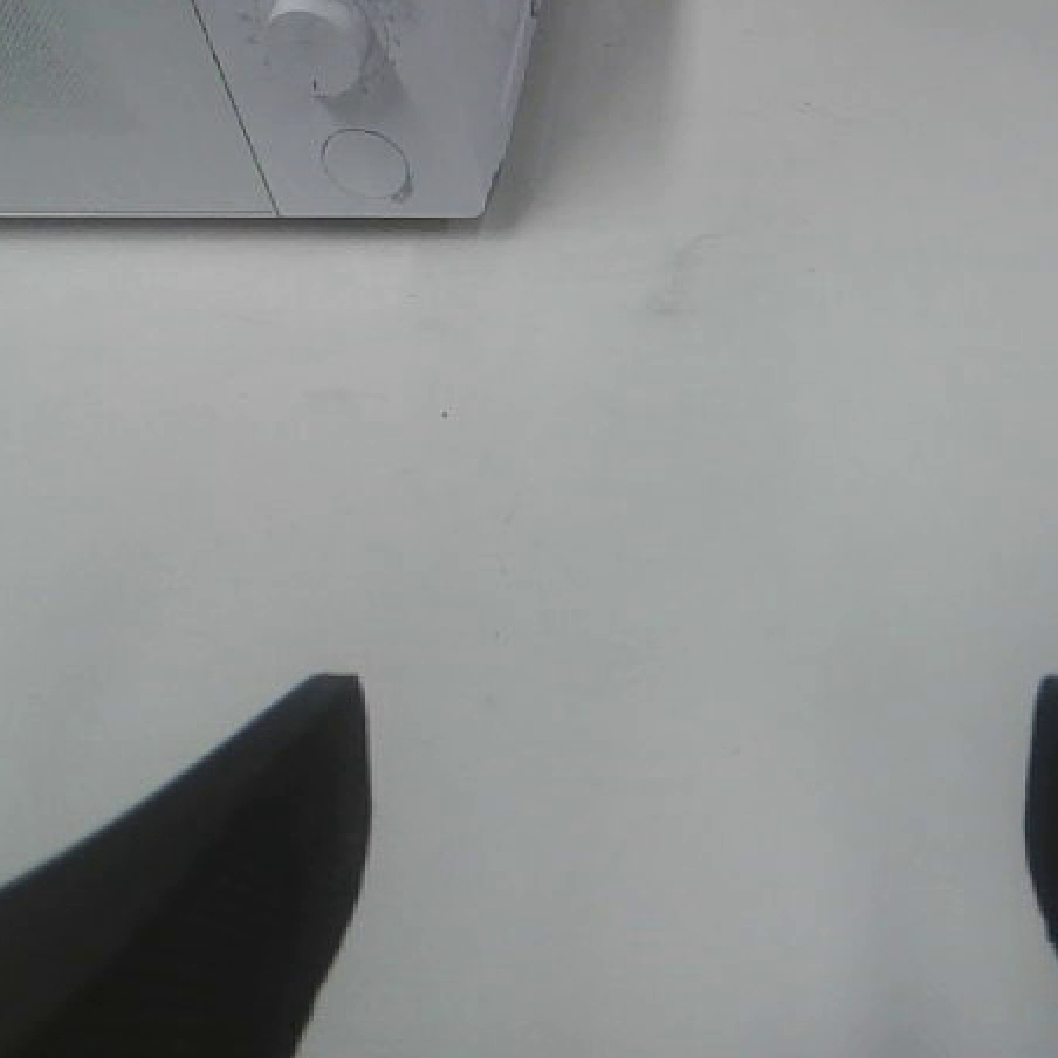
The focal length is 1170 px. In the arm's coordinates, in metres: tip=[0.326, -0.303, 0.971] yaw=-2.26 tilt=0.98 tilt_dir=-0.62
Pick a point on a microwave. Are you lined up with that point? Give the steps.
Microwave: at (237, 76)
Going straight down, the gripper lands: below the picture
Error right in the picture ≈ -0.193 m
Error up in the picture ≈ 0.348 m
Picture right, in the arm's axes = (cos(yaw), sin(yaw)) = (cos(-2.26), sin(-2.26)) = (-0.636, -0.772)
Picture up, in the arm's axes = (-sin(yaw), cos(yaw)) = (0.772, -0.636)
Move = error right × picture right + error up × picture up = -0.193 × (-0.636, -0.772) + 0.348 × (0.772, -0.636) = (0.391, -0.072) m
Target = tip + move = (0.326, -0.303) + (0.391, -0.072) = (0.717, -0.375) m
Length of the move = √(0.391² + (-0.072)²) = 0.398 m
Lined up (within 0.02 m)? 0.398 ≥ 0.02, so no
